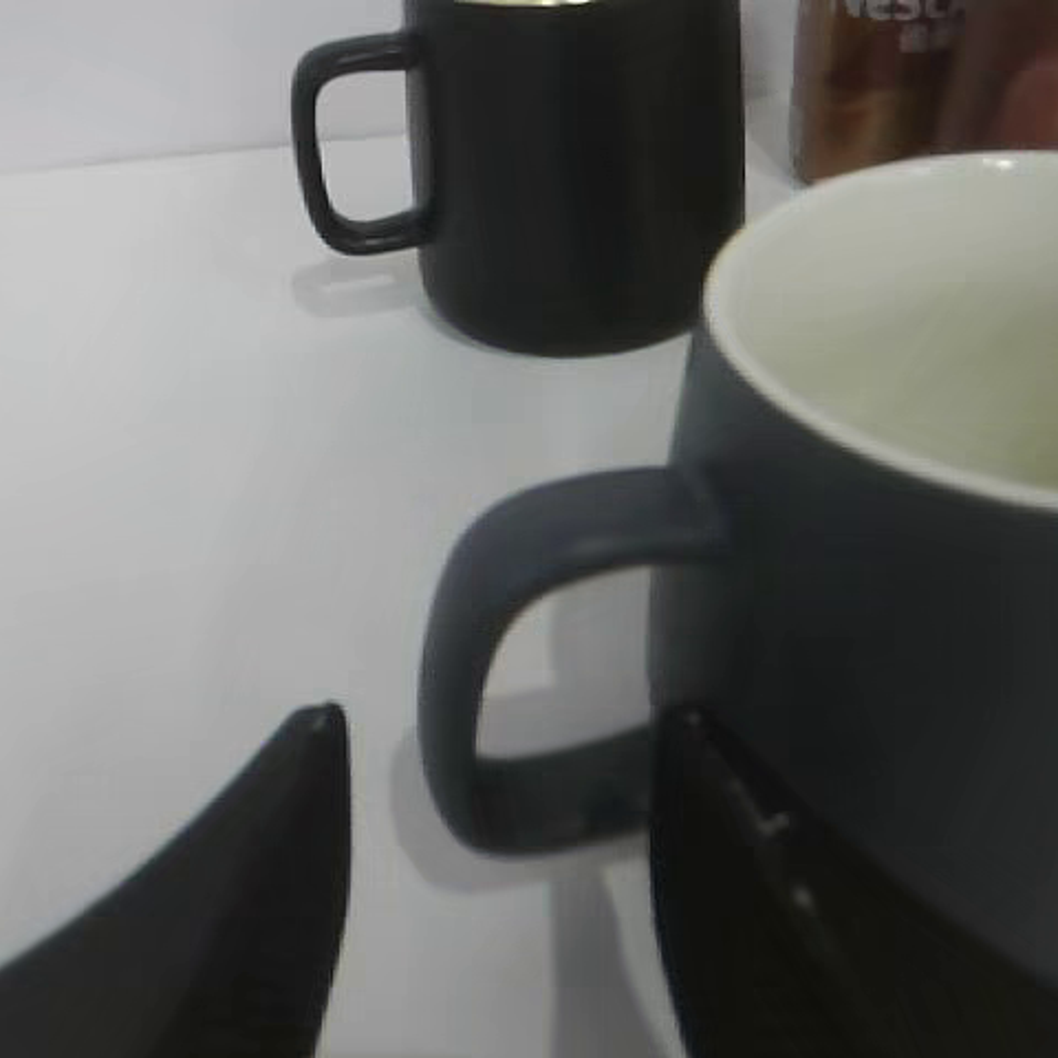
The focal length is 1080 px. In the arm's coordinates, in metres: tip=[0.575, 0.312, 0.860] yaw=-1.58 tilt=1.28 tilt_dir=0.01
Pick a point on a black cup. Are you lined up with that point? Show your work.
Black cup: pixel (571, 122)
Where the gripper would land if it went straight down: (516, 1000)
Offset right in the image ≈ 0.019 m
Offset up in the image ≈ 0.172 m
Image right, in the arm's axes = (cos(yaw), sin(yaw)) = (cos(-1.58), sin(-1.58)) = (-0.009, -1.000)
Image up, in the arm's axes = (-sin(yaw), cos(yaw)) = (1.000, -0.009)
Move = offset right × image right + offset up × image up = 0.019 × (-0.009, -1.000) + 0.172 × (1.000, -0.009) = (0.172, -0.021) m
Target = tip + move = (0.575, 0.312) + (0.172, -0.021) = (0.747, 0.291) m
Length of the move = √(0.172² + (-0.021)²) = 0.173 m
Lined up (within 0.02 m)? 0.173 ≥ 0.02, so no
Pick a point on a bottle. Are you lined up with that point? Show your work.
Bottle: pixel (871, 56)
Where the gripper would land if it went straight down: (516, 1000)
Offset right in the image ≈ 0.110 m
Offset up in the image ≈ 0.253 m
Image right, in the arm's axes = (cos(yaw), sin(yaw)) = (cos(-1.58), sin(-1.58)) = (-0.009, -1.000)
Image up, in the arm's axes = (-sin(yaw), cos(yaw)) = (1.000, -0.009)
Move = offset right × image right + offset up × image up = 0.110 × (-0.009, -1.000) + 0.253 × (1.000, -0.009) = (0.252, -0.112) m
Target = tip + move = (0.575, 0.312) + (0.252, -0.112) = (0.827, 0.200) m
Length of the move = √(0.252² + (-0.112)²) = 0.276 m
Lined up (within 0.02 m)? 0.276 ≥ 0.02, so no
